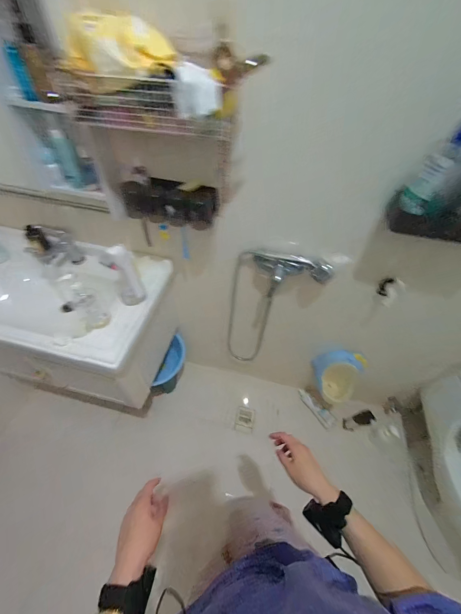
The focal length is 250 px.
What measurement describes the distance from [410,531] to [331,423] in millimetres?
520

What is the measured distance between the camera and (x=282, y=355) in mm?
1394

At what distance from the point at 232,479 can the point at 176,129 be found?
58.60 inches

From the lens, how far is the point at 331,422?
4.458 feet

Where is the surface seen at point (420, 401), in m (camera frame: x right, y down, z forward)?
(0.913, 0.452, 1.184)

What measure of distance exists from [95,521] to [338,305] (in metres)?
1.48

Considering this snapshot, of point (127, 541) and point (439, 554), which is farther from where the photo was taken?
point (439, 554)

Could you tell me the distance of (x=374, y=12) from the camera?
0.57m

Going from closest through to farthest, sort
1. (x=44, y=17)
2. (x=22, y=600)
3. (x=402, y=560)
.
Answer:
(x=402, y=560) → (x=44, y=17) → (x=22, y=600)

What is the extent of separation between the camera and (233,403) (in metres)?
1.41

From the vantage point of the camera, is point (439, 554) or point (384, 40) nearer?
point (384, 40)

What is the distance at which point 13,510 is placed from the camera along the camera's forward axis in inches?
43.24

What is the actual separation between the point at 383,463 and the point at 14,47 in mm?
1958

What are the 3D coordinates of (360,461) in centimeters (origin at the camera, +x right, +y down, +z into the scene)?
(67.9, 80.8, 128.9)

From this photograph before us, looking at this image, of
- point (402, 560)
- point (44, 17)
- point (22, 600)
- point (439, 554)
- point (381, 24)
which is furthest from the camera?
point (439, 554)

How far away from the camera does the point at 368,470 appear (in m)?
1.27

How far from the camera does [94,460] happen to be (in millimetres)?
1254

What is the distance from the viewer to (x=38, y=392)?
1.22m

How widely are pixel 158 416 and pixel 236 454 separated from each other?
18.67 inches

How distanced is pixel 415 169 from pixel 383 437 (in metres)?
1.25

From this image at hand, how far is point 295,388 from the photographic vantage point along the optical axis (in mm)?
1421

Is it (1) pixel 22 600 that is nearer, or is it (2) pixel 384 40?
(2) pixel 384 40

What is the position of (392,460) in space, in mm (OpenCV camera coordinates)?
(807, 764, 1233)
